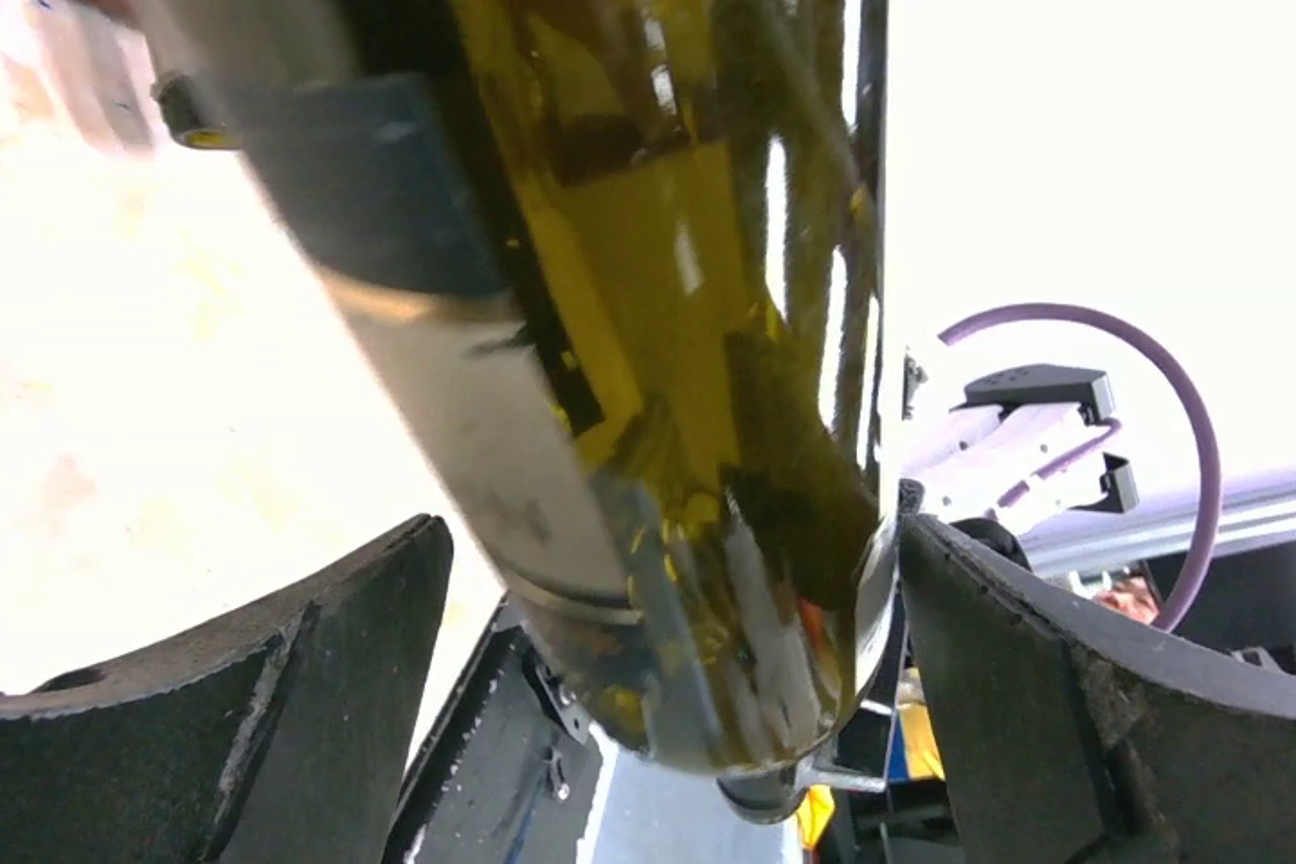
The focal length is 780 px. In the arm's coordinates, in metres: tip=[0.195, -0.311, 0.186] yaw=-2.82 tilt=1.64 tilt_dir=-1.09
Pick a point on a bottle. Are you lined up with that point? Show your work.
Bottle: pixel (571, 175)
Where the gripper would land if lowered straight down: (33, 724)
Error right in the picture ≈ -0.080 m (as if seen from straight overhead; perspective puts the point's pixel right of the landing spot)
Error up in the picture ≈ -0.034 m (as if seen from straight overhead; perspective puts the point's pixel above the landing spot)
Picture right, in the arm's axes = (cos(yaw), sin(yaw)) = (cos(-2.82), sin(-2.82)) = (-0.949, -0.316)
Picture up, in the arm's axes = (-sin(yaw), cos(yaw)) = (0.316, -0.949)
Move = error right * picture right + error up * picture up = -0.080 * (-0.949, -0.316) + (-0.034) * (0.316, -0.949) = (0.065, 0.058) m
New position = tip + move = (0.195, -0.311) + (0.065, 0.058) = (0.260, -0.253) m
Length of the move = sqrt(0.065^2 + 0.058^2) = 0.087 m
Lined up (within 0.02 m)? 0.087 >= 0.02, so no
